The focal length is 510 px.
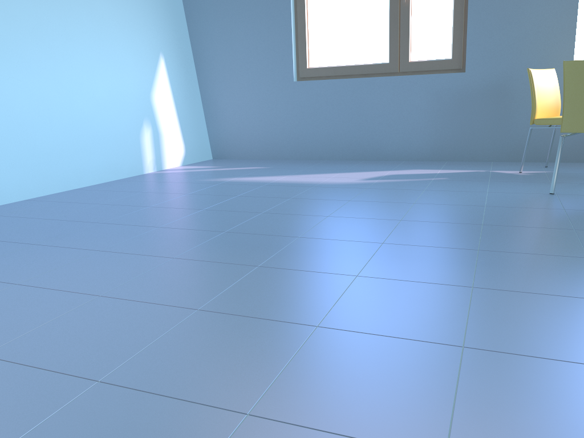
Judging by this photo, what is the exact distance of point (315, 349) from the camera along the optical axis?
1171 mm

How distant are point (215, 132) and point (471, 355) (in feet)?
13.9

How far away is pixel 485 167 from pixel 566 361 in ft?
9.67

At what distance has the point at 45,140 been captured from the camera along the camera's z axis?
334 centimetres

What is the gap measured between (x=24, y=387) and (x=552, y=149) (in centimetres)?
396

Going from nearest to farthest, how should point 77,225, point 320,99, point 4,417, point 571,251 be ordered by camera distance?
1. point 4,417
2. point 571,251
3. point 77,225
4. point 320,99

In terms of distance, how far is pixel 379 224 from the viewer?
7.43ft

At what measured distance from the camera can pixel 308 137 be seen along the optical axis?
15.3 ft

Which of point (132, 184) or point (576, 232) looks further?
point (132, 184)

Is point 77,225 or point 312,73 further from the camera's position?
point 312,73

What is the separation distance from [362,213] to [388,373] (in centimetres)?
149

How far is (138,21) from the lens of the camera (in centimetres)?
420

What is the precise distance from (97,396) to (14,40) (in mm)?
2877

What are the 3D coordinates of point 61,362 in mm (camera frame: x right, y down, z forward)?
(-526, 328, 1156)

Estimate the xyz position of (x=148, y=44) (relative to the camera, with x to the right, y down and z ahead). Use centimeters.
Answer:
(-122, -149, 430)

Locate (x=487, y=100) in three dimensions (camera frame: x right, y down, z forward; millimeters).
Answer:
(1558, -941, 4021)

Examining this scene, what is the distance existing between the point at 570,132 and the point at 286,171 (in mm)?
2017

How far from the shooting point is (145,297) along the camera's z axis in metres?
1.52

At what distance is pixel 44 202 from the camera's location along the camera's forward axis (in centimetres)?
311

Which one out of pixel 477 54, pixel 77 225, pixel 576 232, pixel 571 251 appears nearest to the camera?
pixel 571 251

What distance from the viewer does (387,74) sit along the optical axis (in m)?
4.33

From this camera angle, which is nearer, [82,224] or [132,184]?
[82,224]

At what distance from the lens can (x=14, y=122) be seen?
3129 millimetres
